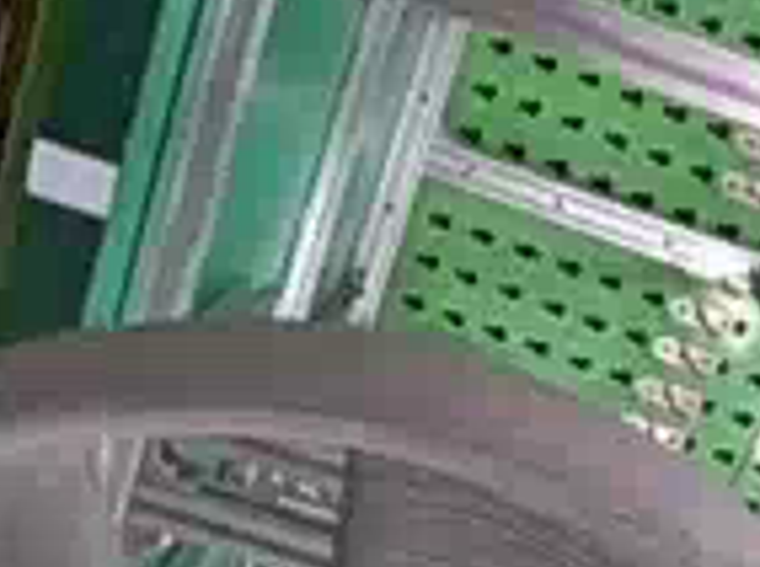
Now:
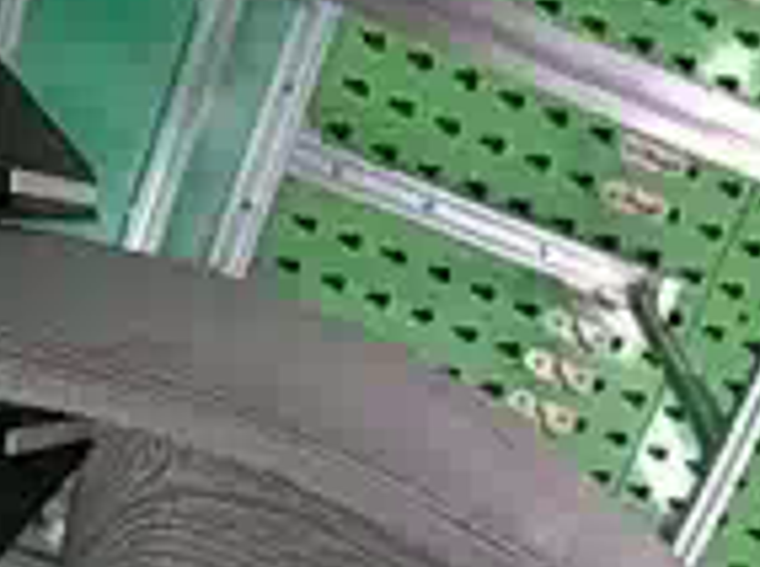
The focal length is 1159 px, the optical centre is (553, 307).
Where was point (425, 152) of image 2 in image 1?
[551, 150]
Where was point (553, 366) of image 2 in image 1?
[680, 351]
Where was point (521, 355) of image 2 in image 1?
[649, 343]
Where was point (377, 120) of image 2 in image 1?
[506, 122]
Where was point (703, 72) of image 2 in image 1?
out of view
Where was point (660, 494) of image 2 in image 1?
out of view
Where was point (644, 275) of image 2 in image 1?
out of view
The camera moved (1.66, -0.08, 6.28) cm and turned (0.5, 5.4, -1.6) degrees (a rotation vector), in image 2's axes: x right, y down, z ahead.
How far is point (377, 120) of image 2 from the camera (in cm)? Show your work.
In image 1: (506, 122)
Lens distortion: small
With the camera's turn undone = (506, 122) rotated by (-0.5, -5.4, 1.6) degrees = (401, 128)
Disparity in x = 401 − 377 = 24 px
Pixels from centre = 401 − 553 = -152 px
Depth = (focal length × move right − pixels from centre × move ahead) / disparity = (1159 × 1.66 − (-152) × 6.28) / 24 = (1923.94 − (-954.56)) / 24 = 2878.5 / 24 = 119.9 cm
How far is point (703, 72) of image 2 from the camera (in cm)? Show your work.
In image 1: out of view, so can't triangulate
Depth by eye ≈ 119.3 cm
